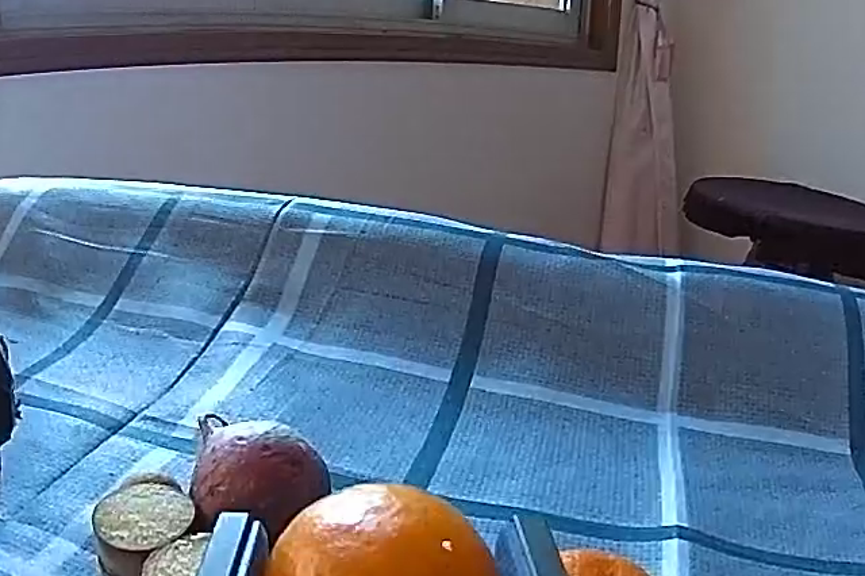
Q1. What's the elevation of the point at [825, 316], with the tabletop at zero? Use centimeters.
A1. 4.8 centimetres.

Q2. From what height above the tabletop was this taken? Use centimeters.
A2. 17.8 centimetres.

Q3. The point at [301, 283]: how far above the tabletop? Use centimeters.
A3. 2.6 centimetres.

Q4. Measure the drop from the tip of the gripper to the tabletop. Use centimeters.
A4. 9.7 centimetres.

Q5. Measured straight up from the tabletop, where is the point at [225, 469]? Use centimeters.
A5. 4.0 centimetres.

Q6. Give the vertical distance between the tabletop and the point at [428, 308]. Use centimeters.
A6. 2.4 centimetres.

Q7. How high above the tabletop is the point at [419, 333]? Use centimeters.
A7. 1.5 centimetres.

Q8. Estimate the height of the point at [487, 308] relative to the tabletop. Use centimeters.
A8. 2.7 centimetres.

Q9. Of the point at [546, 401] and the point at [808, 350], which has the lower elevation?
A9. The point at [546, 401].

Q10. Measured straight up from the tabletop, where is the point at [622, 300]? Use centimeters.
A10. 4.0 centimetres.

